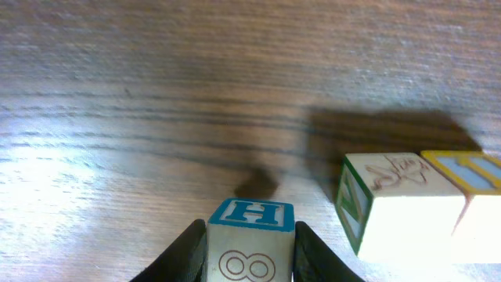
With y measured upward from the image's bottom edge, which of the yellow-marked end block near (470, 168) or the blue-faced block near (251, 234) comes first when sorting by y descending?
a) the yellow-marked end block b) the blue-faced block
a
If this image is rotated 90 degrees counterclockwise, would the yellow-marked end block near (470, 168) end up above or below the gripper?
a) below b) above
b
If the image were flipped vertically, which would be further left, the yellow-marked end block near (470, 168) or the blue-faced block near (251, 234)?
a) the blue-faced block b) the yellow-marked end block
a
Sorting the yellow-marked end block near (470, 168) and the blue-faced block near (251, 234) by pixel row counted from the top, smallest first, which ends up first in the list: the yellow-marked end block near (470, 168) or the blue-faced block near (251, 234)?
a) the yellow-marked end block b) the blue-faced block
a
